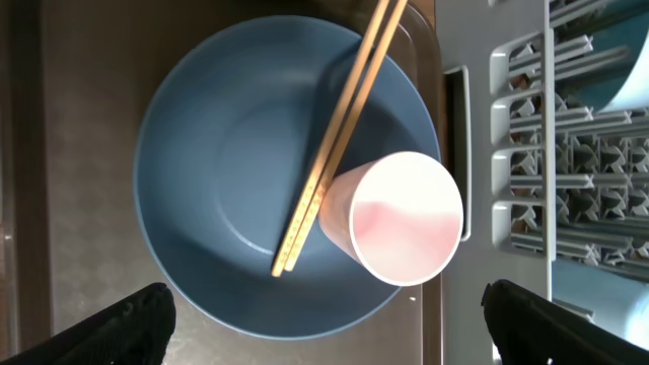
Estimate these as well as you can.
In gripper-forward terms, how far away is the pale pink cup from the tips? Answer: Approximately 137 millimeters.
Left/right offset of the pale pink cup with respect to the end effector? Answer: Right 47 millimeters.
